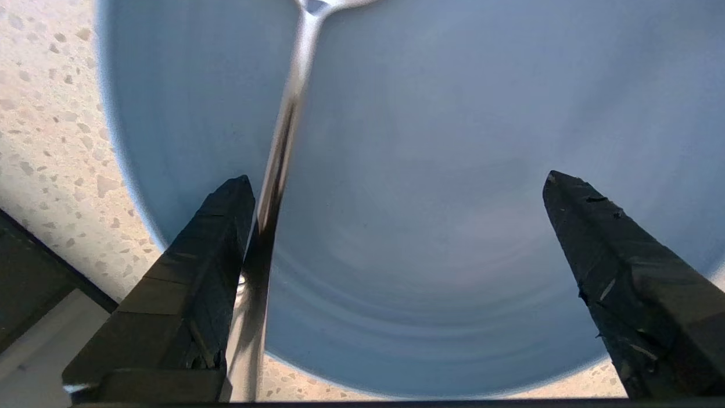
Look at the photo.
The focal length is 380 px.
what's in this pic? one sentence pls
A close-up from a gripper camera of a blue plate on a speckled countertop, with a shiny silver utensil lying across its left side and black gripper fingers on either side.
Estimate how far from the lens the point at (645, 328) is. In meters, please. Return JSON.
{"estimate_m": 0.070}
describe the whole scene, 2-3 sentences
A round blue dish fills most of the view, sitting on a pale speckled surface. A silver metal utensil lies along its left part, with its handle running down past the rim next to the left black gripper finger. The other finger is at the right, and there's a dark-edged object at the lower left.
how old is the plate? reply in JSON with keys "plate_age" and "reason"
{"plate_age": null, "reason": "can't tell the plate's age from a photo"}
